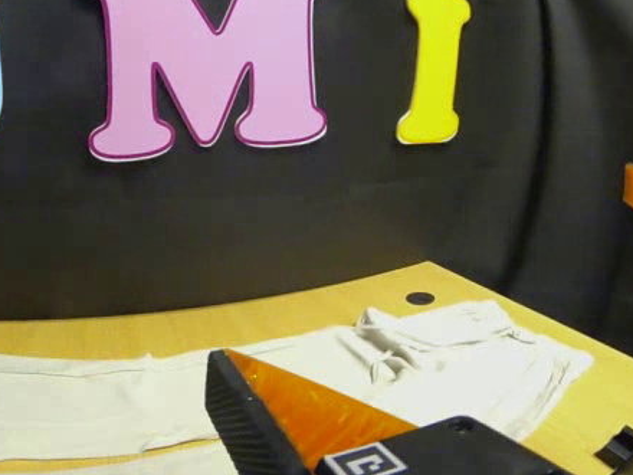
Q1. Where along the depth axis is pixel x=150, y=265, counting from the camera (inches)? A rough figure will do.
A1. I'd say 26 inches.

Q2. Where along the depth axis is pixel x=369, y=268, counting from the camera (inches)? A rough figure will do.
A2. I'd say 34 inches.

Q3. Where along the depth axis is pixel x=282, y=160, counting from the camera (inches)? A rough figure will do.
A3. I'd say 26 inches.

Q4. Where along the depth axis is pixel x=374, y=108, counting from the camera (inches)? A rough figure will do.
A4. I'd say 28 inches.

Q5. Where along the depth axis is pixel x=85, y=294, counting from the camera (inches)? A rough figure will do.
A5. I'd say 25 inches.

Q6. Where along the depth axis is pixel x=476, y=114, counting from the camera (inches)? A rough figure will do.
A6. I'd say 33 inches.

